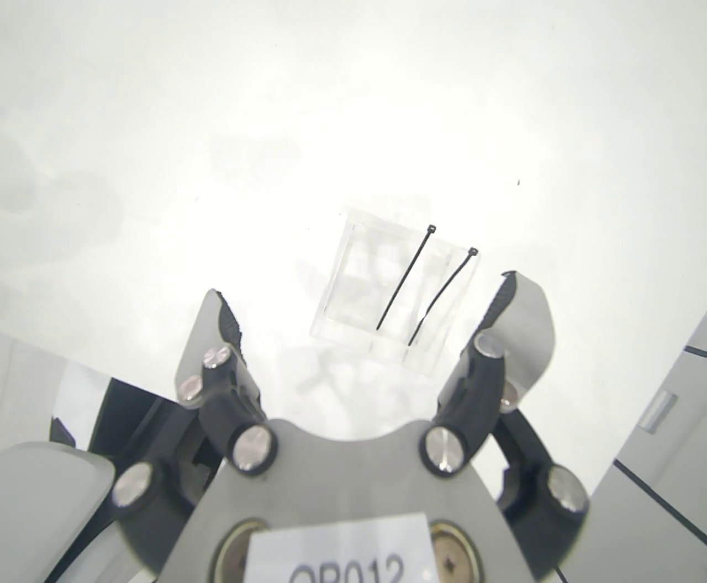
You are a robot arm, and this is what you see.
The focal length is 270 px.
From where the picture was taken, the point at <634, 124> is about 7.4 in away.
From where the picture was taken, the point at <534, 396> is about 8.4 in away.
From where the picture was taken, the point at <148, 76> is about 7.5 in away.
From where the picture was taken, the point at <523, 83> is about 7.4 in away.
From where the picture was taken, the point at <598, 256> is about 7.9 in away.
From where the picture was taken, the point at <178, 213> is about 8.0 in away.
